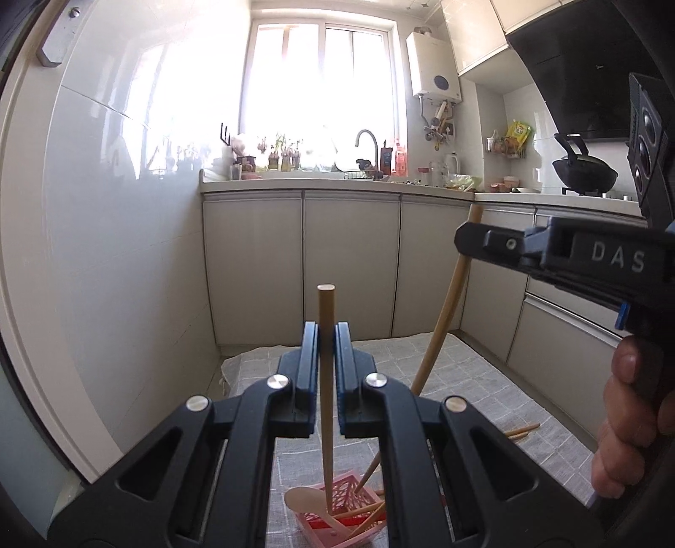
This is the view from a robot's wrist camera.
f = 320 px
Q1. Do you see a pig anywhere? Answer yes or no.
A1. no

Q2. How far away does the wooden chopstick located at (x=326, y=380) sit from the point where this was shot?
A2. around 11cm

